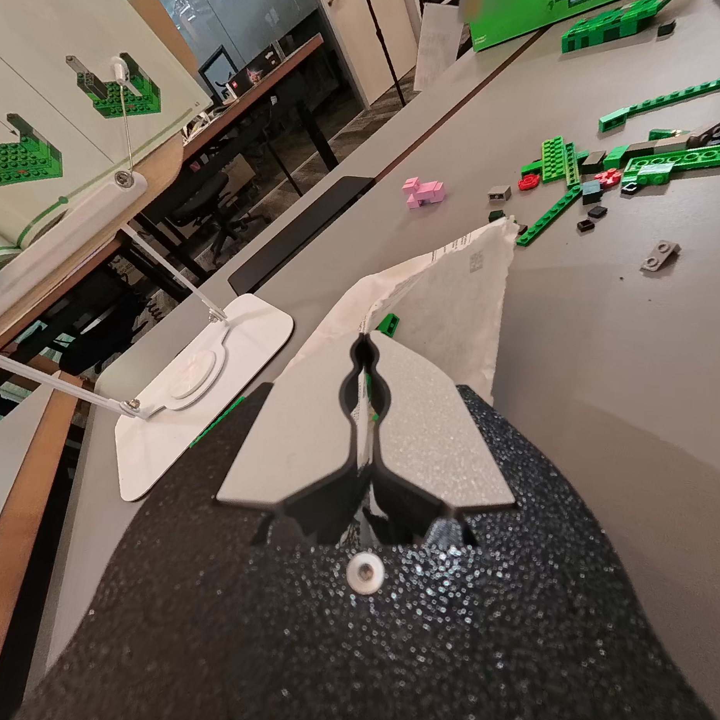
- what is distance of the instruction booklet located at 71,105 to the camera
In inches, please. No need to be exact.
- Looks like 9 inches.
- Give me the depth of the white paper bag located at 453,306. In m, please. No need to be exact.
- 0.14 metres or so.
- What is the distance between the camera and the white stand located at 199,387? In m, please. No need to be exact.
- The camera is 0.32 metres from the white stand located at 199,387.
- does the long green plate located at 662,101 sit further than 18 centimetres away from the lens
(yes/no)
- Yes
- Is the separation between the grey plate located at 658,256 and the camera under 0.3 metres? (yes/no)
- Yes
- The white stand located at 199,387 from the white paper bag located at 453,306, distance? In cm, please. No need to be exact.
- roughly 28 centimetres
